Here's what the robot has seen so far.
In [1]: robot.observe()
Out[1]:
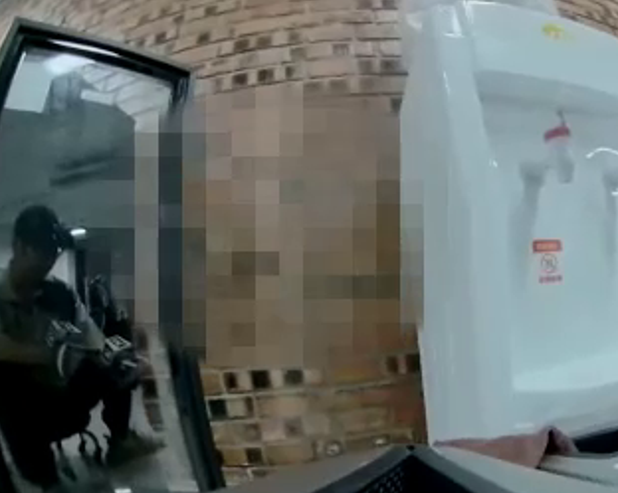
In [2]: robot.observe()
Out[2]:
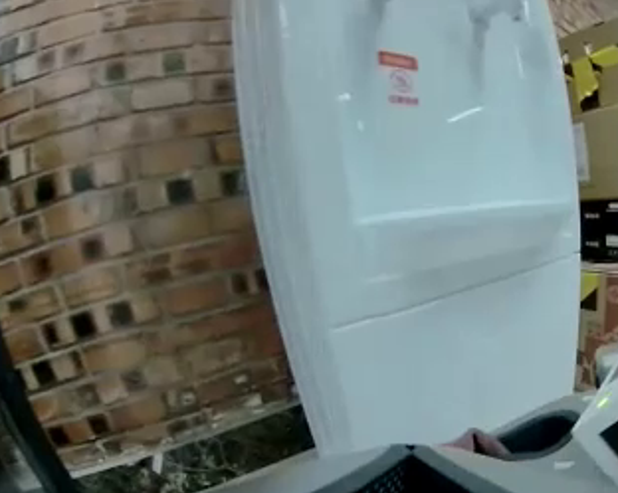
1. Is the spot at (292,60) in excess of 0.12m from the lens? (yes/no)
Yes
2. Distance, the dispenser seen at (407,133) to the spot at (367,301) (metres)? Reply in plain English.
Estimated: 0.129m.
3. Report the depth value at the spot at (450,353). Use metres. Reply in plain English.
About 0.187m from the camera.
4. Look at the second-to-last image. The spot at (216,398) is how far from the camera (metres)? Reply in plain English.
0.645m.
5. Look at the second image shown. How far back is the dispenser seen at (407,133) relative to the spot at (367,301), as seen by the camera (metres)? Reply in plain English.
I'd say 0.041m.
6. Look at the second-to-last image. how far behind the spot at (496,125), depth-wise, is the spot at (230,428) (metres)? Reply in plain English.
Estimated 0.379m.
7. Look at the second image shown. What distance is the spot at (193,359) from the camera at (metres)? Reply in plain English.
Roughly 0.540m.
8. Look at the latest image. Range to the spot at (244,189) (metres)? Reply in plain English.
The spot at (244,189) sits about 0.568m away.
